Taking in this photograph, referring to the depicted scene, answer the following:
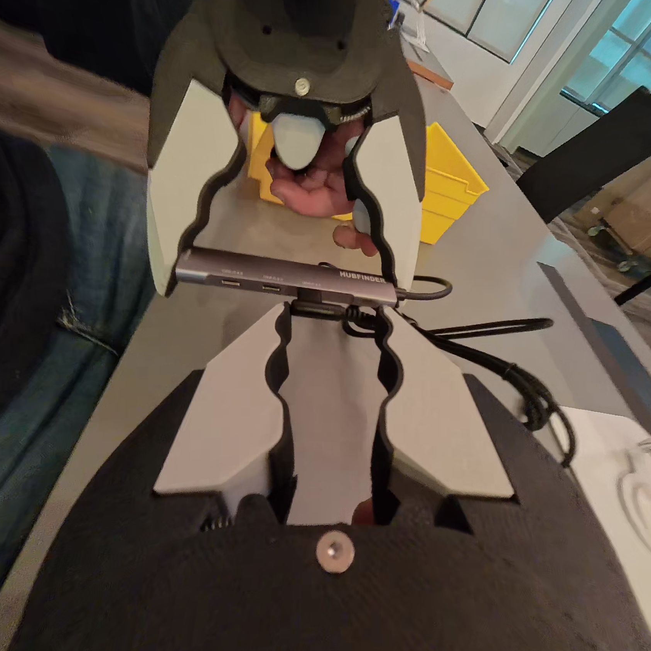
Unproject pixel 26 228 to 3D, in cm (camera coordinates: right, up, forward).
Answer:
(-21.7, 7.0, 23.7)

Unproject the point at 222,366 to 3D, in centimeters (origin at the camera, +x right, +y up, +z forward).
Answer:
(-3.1, -1.3, 9.4)

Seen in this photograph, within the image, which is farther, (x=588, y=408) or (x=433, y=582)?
(x=588, y=408)

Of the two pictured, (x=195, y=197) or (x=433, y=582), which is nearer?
(x=433, y=582)

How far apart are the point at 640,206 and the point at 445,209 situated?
12.845 feet

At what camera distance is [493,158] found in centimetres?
101.8

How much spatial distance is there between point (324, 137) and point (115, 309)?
0.759 feet

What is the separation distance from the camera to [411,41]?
1834 mm

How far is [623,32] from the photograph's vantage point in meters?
3.815

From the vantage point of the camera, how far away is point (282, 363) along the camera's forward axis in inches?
4.13

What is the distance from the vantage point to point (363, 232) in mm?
196

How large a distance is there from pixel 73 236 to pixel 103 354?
104 mm

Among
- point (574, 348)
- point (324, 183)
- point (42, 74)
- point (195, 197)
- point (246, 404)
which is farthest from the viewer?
point (42, 74)

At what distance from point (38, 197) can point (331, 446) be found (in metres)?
0.308

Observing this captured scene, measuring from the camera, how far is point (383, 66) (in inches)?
5.52

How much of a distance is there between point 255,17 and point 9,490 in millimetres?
277

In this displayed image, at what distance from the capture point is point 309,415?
0.773 feet

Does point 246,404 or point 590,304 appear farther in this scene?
point 590,304

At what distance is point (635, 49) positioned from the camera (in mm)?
3921

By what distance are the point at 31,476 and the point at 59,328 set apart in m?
0.104

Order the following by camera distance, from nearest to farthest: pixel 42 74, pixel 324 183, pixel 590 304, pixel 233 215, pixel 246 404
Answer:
pixel 246 404 → pixel 324 183 → pixel 233 215 → pixel 590 304 → pixel 42 74

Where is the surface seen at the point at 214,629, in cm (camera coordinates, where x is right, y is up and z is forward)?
(-1.5, -4.1, 4.0)

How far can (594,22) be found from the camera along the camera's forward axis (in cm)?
360.7
